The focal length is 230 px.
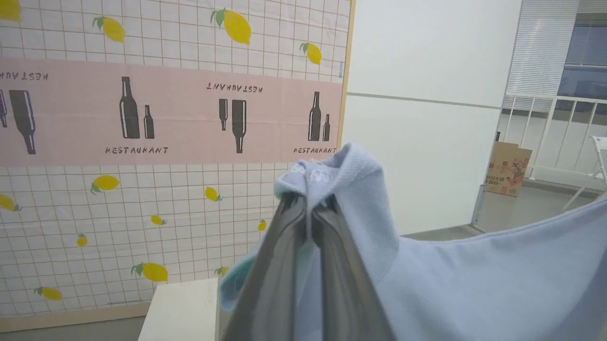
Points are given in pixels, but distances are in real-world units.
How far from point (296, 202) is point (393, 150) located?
48.15 inches

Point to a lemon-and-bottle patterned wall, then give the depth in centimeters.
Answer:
(165, 118), 70.5 centimeters

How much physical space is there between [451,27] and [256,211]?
1.28 meters

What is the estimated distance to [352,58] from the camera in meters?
0.99

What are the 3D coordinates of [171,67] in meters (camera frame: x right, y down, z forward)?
(-0.388, -0.282, 0.676)

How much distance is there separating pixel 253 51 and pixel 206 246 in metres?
0.71

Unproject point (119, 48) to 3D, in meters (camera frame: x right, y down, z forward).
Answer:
(-0.509, -0.317, 0.622)

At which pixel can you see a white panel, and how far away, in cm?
(427, 118), 122.4 cm

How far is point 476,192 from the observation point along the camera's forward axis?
5.047 feet

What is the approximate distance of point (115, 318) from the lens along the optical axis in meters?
0.84

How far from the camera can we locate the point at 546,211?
6.796ft

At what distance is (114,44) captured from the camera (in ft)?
2.02

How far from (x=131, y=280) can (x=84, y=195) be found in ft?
1.16

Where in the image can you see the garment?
(474,284)

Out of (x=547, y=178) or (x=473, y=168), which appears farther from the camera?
(x=547, y=178)

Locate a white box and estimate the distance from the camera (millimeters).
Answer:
(183, 309), 761 millimeters

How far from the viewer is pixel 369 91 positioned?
1.07 metres

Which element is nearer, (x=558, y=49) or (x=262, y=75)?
(x=262, y=75)

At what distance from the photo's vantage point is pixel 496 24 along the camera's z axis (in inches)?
47.64

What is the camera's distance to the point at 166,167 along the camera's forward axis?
0.74 metres

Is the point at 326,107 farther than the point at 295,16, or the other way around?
the point at 326,107
